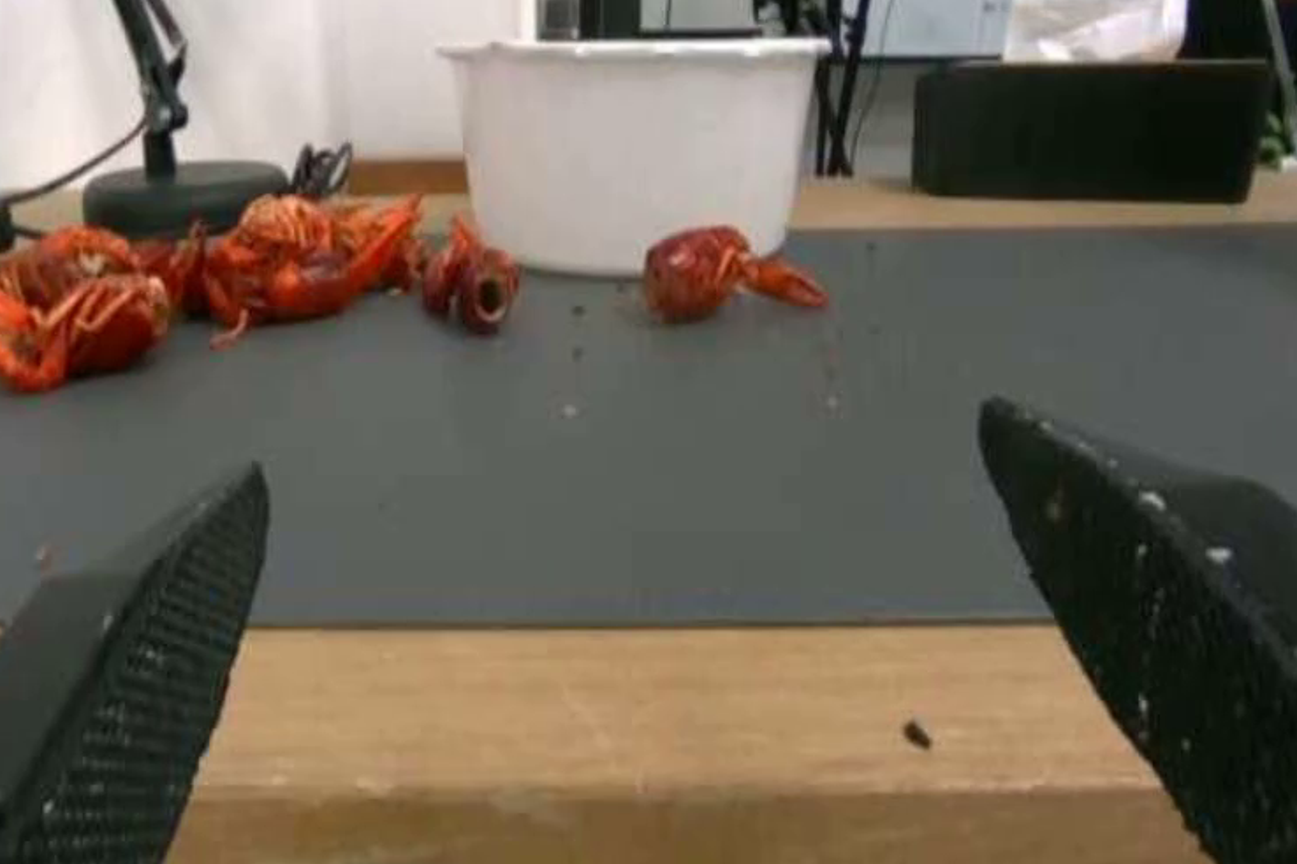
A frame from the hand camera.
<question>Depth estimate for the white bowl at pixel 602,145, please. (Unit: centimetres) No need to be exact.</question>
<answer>approx. 43 cm</answer>
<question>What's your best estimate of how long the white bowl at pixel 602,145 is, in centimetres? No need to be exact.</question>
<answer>approx. 18 cm</answer>
